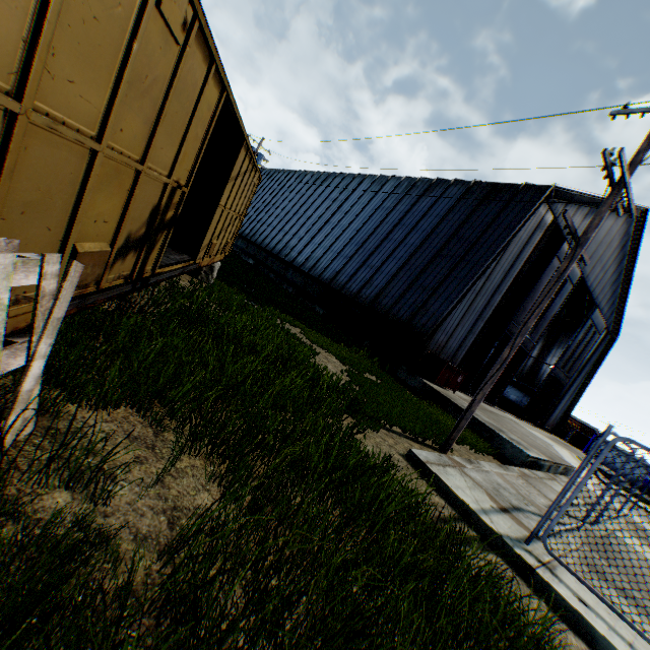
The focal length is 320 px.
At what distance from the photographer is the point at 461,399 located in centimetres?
1521

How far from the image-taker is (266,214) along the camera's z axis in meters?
34.9

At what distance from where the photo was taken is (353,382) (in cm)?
959

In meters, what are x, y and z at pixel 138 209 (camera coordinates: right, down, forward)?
(-2.29, -1.42, 4.00)

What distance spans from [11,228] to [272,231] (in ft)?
101

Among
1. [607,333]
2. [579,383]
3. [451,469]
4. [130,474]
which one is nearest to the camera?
[130,474]

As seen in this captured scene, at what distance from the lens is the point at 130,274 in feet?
15.2

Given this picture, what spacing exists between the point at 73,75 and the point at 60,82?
13 centimetres

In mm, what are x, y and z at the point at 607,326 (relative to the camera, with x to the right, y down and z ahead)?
(24899, 134, 28609)

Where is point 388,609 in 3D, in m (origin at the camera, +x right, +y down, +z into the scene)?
(0.44, 1.97, 2.25)

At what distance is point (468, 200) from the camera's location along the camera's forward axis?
18.2 meters

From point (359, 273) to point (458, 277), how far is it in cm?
643

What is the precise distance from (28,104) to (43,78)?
0.72 ft

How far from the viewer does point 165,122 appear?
12.1ft

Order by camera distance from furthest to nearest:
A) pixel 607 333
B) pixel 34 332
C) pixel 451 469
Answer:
pixel 607 333, pixel 451 469, pixel 34 332

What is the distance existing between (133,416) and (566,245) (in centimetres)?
2289

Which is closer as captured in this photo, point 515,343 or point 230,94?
point 230,94

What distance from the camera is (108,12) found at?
7.43 ft

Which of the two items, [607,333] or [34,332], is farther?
[607,333]

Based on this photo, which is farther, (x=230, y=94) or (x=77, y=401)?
(x=230, y=94)

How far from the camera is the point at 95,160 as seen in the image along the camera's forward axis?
9.04ft

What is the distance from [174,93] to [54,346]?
2.88 metres

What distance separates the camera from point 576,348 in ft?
86.5
